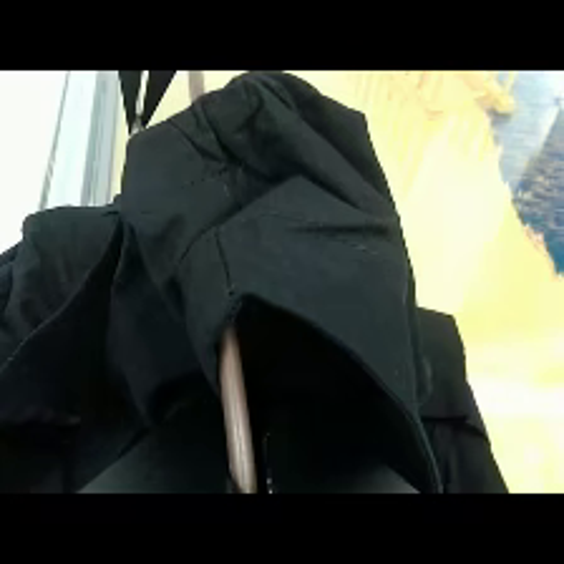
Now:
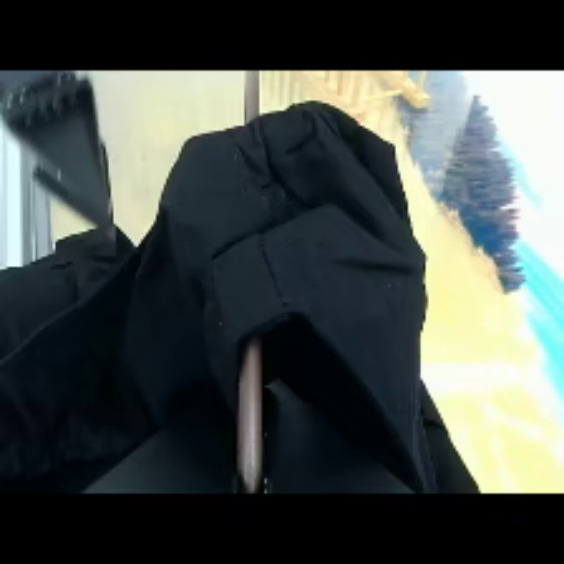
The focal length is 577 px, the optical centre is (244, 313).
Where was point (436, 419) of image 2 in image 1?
[478, 425]
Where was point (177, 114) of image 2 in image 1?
hidden
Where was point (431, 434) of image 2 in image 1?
[472, 442]
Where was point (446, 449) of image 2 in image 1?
[486, 460]
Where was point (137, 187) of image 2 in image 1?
hidden
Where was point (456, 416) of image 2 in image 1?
[500, 431]
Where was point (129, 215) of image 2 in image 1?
hidden
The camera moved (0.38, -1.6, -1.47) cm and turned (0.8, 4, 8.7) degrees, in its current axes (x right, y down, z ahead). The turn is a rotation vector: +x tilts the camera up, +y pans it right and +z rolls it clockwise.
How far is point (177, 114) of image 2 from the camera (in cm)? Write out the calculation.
Same point in image 1: hidden, so can't triangulate
Estimated depth ≈ 79.3 cm
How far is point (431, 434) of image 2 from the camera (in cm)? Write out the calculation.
Same point in image 1: (472, 442)
Lens distortion: small
With the camera's turn undone = (472, 442) rotated by (-0.8, -4, -8.7) degrees = (444, 415)
Disparity in y = 415 - 434 = -19 px
Pixels from centre = 415 - 313 = 102 px
Depth = (focal length · move down - pixels from centre · move ahead) / disparity = (577 · (-1.6) - 102 · (-1.47)) / (-19) = (-923.2 - (-149.94)) / (-19) = -773.26 / (-19) = 40.7 cm
